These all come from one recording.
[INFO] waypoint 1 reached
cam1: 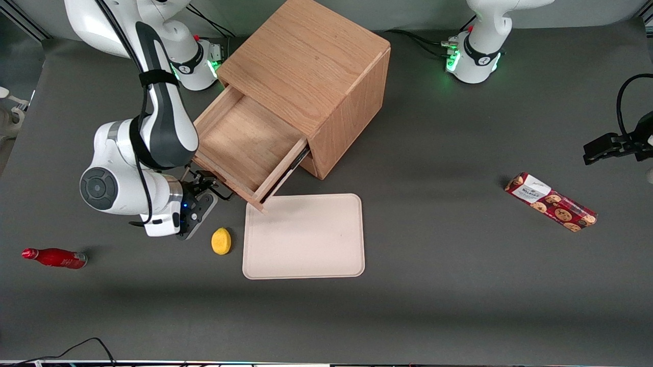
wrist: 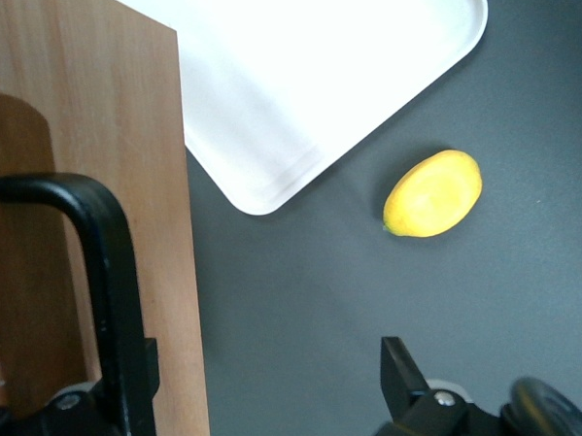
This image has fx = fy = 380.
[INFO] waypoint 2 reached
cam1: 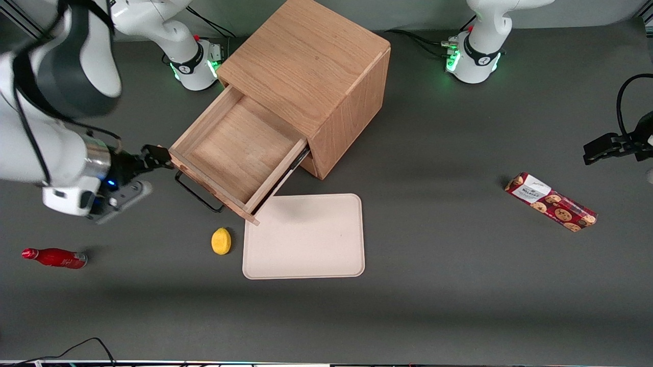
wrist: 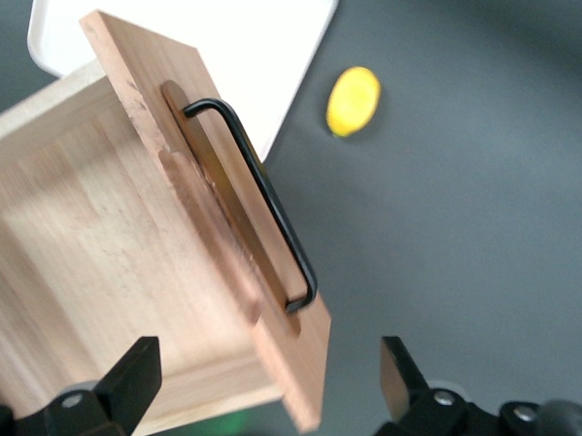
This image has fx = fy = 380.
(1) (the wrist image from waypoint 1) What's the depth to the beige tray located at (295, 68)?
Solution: 32.8 cm
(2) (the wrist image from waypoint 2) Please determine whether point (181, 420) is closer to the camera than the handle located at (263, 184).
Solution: nope
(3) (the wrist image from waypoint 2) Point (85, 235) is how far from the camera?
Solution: 33.2 cm
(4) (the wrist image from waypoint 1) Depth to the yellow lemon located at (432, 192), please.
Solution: 28.8 cm
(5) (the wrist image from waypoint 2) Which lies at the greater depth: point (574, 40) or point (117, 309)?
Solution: point (574, 40)
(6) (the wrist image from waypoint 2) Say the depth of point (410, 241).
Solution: 52.5 cm
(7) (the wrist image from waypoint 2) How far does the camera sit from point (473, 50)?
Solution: 43.9 cm
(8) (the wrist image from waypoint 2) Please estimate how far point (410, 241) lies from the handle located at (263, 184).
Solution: 37.4 cm
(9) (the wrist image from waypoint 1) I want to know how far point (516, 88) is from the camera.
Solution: 29.2 cm
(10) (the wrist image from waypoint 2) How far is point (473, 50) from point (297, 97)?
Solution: 21.8 cm
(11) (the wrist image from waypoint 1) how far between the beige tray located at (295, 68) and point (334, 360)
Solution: 28.8 cm
